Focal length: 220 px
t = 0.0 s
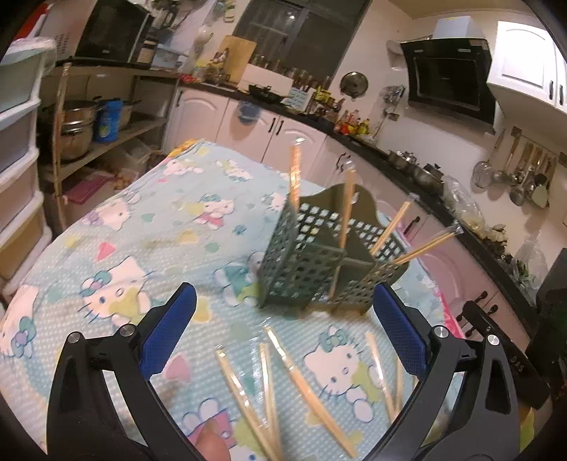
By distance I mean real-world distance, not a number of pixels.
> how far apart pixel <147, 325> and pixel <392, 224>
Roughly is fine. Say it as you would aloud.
thirty-two centimetres
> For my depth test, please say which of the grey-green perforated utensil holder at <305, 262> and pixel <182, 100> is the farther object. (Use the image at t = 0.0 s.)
pixel <182, 100>
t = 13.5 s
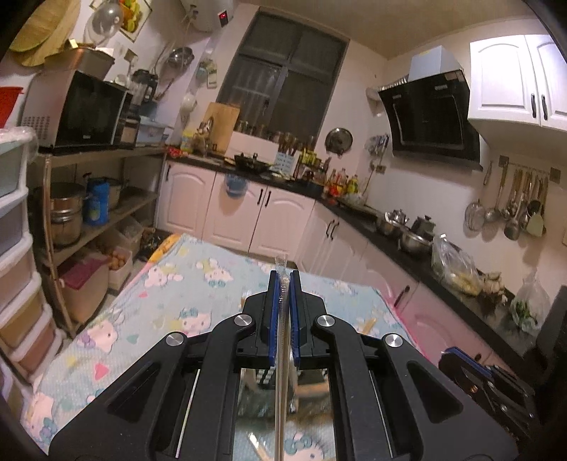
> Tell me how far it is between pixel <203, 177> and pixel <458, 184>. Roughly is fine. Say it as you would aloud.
one hundred seventy-six centimetres
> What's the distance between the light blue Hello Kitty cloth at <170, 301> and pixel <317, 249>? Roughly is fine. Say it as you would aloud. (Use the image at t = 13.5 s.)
one hundred twenty-four centimetres
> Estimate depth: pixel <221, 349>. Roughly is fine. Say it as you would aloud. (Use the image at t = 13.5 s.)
six centimetres
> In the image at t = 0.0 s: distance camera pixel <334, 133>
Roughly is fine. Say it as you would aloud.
one hundred fifty centimetres
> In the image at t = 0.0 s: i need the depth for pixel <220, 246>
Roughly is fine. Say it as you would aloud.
thirty-one centimetres
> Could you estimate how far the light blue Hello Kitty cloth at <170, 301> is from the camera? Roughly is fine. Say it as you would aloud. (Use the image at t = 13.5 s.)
forty centimetres
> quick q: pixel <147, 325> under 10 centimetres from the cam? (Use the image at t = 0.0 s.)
yes
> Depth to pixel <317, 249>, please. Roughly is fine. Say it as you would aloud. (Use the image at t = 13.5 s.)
one hundred fifty-four centimetres
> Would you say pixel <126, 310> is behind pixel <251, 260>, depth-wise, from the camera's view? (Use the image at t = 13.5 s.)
no
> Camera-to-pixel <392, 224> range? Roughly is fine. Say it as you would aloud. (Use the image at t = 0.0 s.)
thirty centimetres
